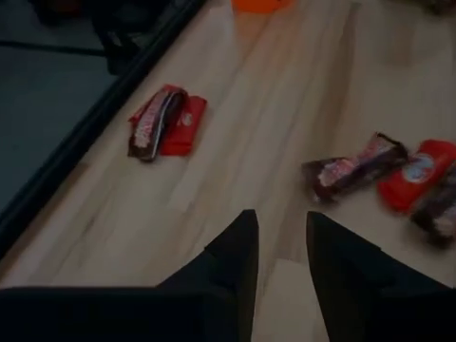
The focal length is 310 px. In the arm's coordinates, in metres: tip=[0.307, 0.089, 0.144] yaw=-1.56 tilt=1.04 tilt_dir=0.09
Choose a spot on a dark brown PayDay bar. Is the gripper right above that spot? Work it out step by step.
Dark brown PayDay bar: at (334, 175)
Spot straight below the gripper: (299, 327)
Offset right in the image ≈ 0.042 m
Offset up in the image ≈ 0.118 m
Image right, in the arm's axes = (cos(yaw), sin(yaw)) = (cos(-1.56), sin(-1.56)) = (0.011, -1.000)
Image up, in the arm's axes = (-sin(yaw), cos(yaw)) = (1.000, 0.011)
Move = offset right * image right + offset up * image up = 0.042 * (0.011, -1.000) + 0.118 * (1.000, 0.011) = (0.118, -0.041) m
Target = tip + move = (0.307, 0.089) + (0.118, -0.041) = (0.425, 0.048) m
Length of the move = sqrt(0.118^2 + (-0.041)^2) = 0.125 m
Lined up (within 0.02 m)? 0.125 >= 0.02, so no
